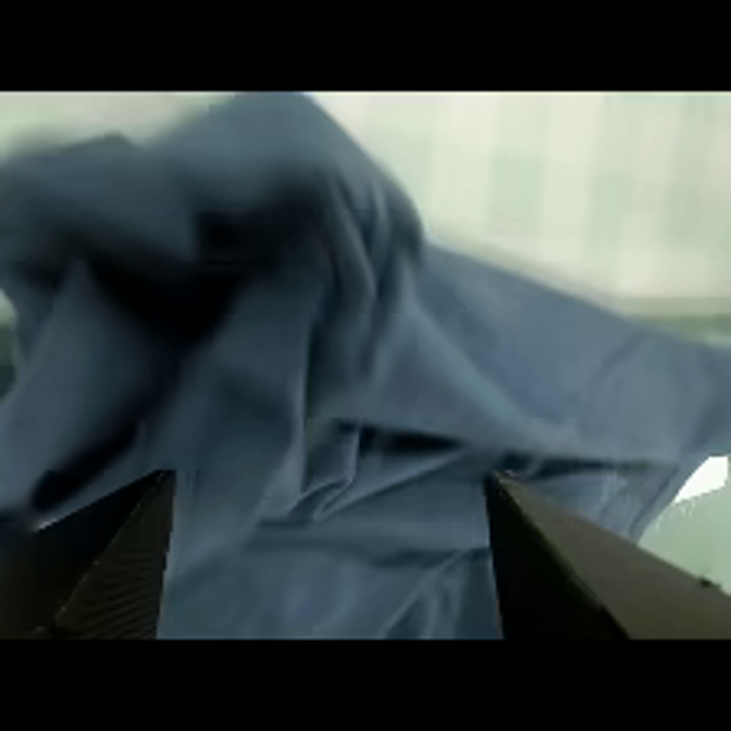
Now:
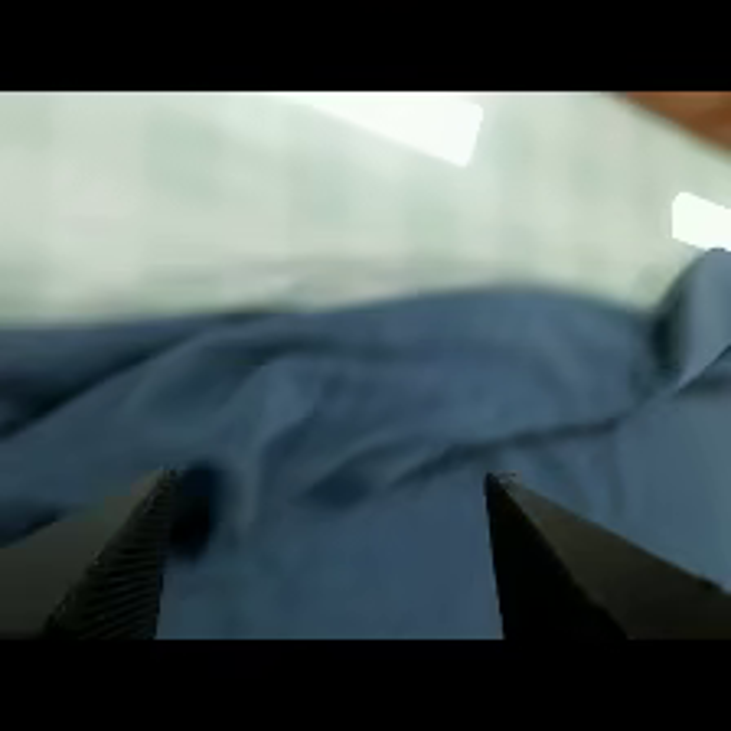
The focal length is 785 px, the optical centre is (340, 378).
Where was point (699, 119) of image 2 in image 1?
out of view
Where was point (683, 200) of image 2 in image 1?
out of view
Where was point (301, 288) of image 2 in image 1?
out of view
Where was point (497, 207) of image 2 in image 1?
out of view
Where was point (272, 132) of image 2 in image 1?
out of view
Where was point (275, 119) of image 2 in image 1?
out of view
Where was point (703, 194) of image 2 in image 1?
out of view
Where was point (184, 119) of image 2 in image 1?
out of view
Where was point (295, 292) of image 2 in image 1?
out of view
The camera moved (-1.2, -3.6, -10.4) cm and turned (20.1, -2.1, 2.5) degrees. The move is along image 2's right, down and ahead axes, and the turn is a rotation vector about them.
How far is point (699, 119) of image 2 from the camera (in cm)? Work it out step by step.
Same point in image 1: out of view, so can't triangulate
Depth by eye ≈ 63.1 cm
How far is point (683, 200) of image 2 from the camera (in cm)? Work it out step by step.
Same point in image 1: out of view, so can't triangulate
Depth by eye ≈ 62.7 cm
